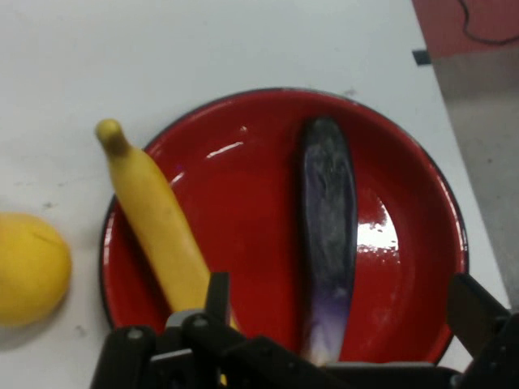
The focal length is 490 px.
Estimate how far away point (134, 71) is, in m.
0.440
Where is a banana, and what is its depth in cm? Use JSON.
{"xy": [157, 220], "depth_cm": 33.1}
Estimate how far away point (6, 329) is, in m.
0.351
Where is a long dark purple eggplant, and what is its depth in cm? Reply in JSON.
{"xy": [328, 180], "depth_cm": 35.4}
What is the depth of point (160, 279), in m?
0.324
